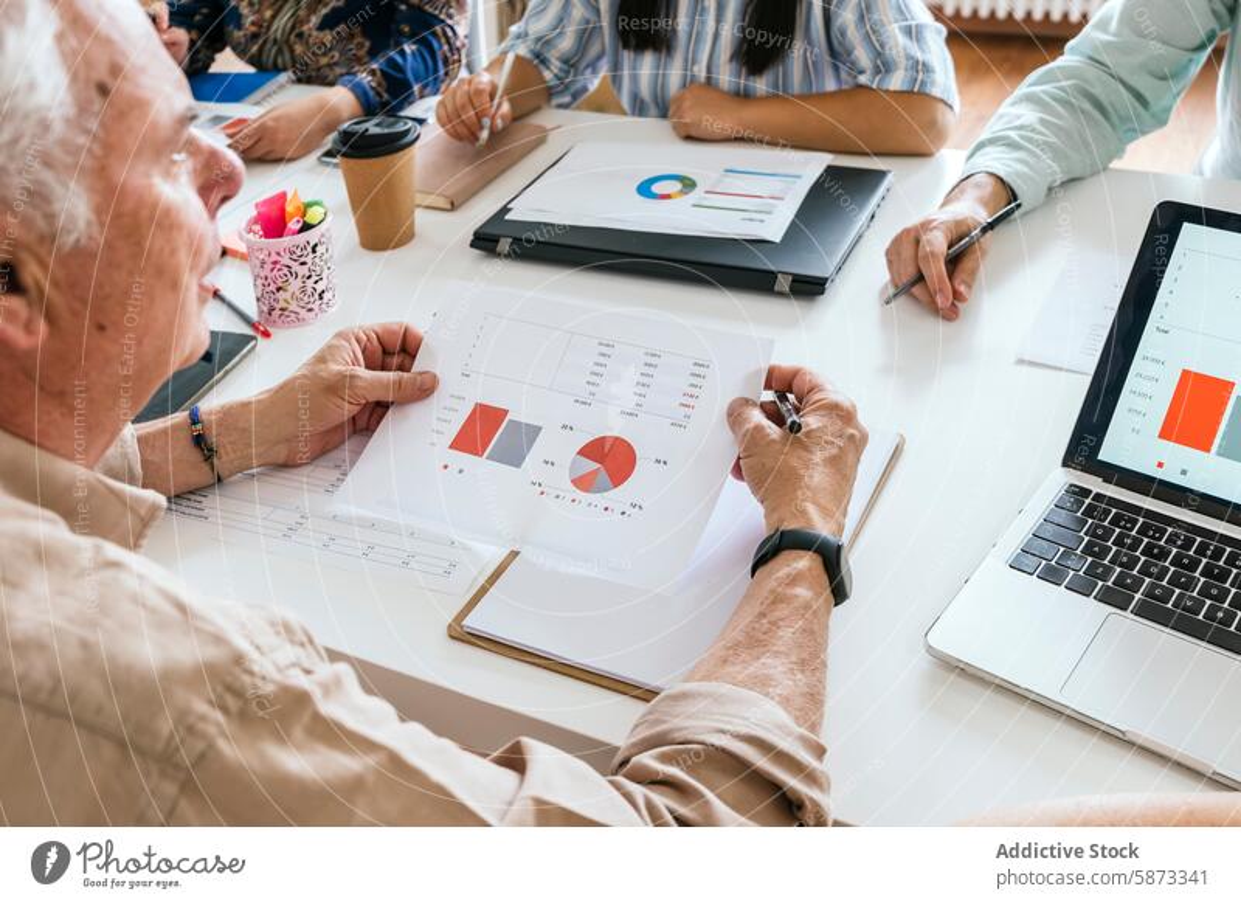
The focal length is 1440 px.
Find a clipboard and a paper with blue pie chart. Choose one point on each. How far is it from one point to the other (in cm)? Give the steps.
Clipboard: pixel (616, 681), depth ≈ 85.6 cm
Paper with blue pie chart: pixel (675, 188), depth ≈ 126.1 cm
Offset across the image ≈ 37.2 cm
Depth offset = 126.1 - 85.6 = 40.5 cm
Total distance = √(offset across the image² + depth offset²) = √(37.2² + 40.5²) = 55.0 cm
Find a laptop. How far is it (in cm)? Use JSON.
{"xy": [715, 256], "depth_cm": 116.7}
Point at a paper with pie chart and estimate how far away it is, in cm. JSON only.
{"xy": [565, 433], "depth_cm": 97.2}
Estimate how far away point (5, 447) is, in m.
0.66
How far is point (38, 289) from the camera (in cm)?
65.1
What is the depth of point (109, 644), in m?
0.64
